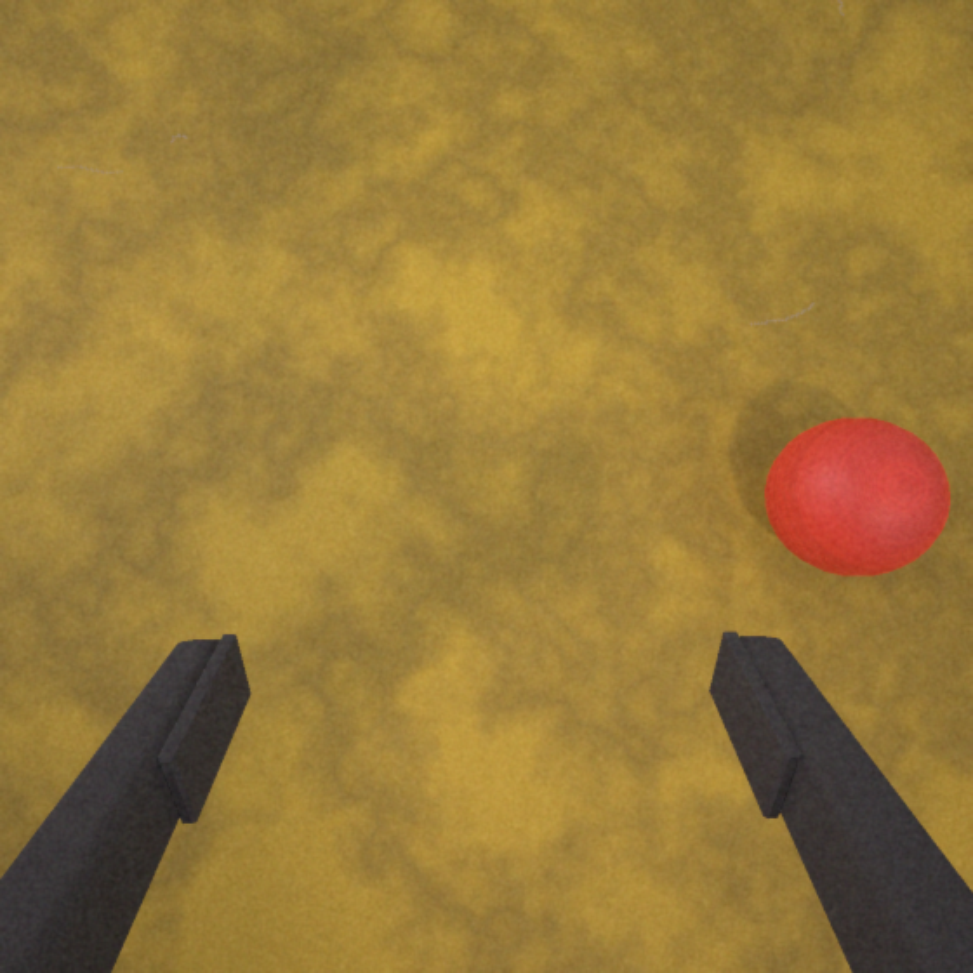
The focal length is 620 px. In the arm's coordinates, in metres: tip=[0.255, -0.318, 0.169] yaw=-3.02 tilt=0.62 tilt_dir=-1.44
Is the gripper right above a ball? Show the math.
Ball: pixel (857, 497)
Spot straight below the gripper: (482, 620)
Error right in the image ≈ 0.084 m
Error up in the image ≈ 0.029 m
Image right, in the arm's axes = (cos(yaw), sin(yaw)) = (cos(-3.02), sin(-3.02)) = (-0.993, -0.121)
Image up, in the arm's axes = (-sin(yaw), cos(yaw)) = (0.121, -0.993)
Move = error right × image right + error up × image up = 0.084 × (-0.993, -0.121) + 0.029 × (0.121, -0.993) = (-0.080, -0.039) m
Goal = tip + move = (0.255, -0.318) + (-0.080, -0.039) = (0.175, -0.357) m
Length of the move = √((-0.080)² + (-0.039)²) = 0.089 m
Lined up (within 0.02 m)? 0.089 ≥ 0.02, so no
